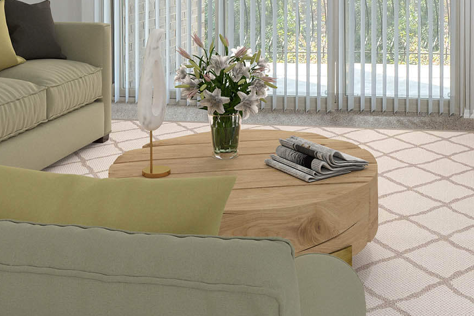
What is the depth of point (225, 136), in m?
2.875
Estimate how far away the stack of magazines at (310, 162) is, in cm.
275.6
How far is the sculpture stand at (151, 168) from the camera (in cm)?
255.3
